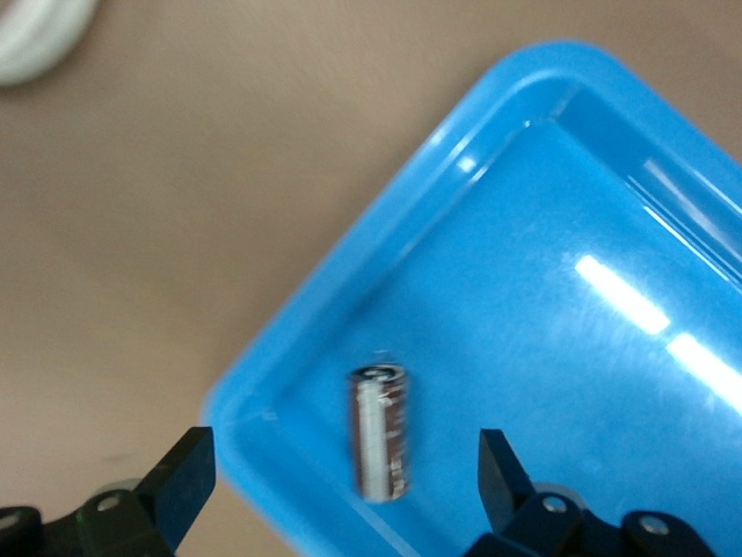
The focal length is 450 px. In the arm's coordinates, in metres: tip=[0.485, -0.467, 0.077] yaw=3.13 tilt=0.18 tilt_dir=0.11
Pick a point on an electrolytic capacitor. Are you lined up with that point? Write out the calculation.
Electrolytic capacitor: pixel (380, 432)
Spot straight below the gripper: (372, 402)
Offset right in the image ≈ 0.003 m
Offset up in the image ≈ -0.015 m
Image right, in the arm's axes = (cos(yaw), sin(yaw)) = (cos(3.13), sin(3.13)) = (-1.000, 0.012)
Image up, in the arm's axes = (-sin(yaw), cos(yaw)) = (-0.012, -1.000)
Move = offset right × image right + offset up × image up = 0.003 × (-1.000, 0.012) + (-0.015) × (-0.012, -1.000) = (-0.003, 0.015) m
Goal = tip + move = (0.485, -0.467) + (-0.003, 0.015) = (0.482, -0.452) m
Distance to move = √((-0.003)² + 0.015²) = 0.015 m
Lined up (within 0.02 m)? 0.015 < 0.02, so yes
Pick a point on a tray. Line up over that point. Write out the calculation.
Tray: pixel (557, 290)
Spot straight below the gripper: (372, 402)
Offset right in the image ≈ 0.087 m
Offset up in the image ≈ 0.051 m
Image right, in the arm's axes = (cos(yaw), sin(yaw)) = (cos(3.13), sin(3.13)) = (-1.000, 0.012)
Image up, in the arm's axes = (-sin(yaw), cos(yaw)) = (-0.012, -1.000)
Move = offset right × image right + offset up × image up = 0.087 × (-1.000, 0.012) + 0.051 × (-0.012, -1.000) = (-0.088, -0.050) m
Goal = tip + move = (0.485, -0.467) + (-0.088, -0.050) = (0.397, -0.517) m
Distance to move = √((-0.088)² + (-0.050)²) = 0.101 m
Lined up already (within 0.02 m)? 0.101 ≥ 0.02, so no
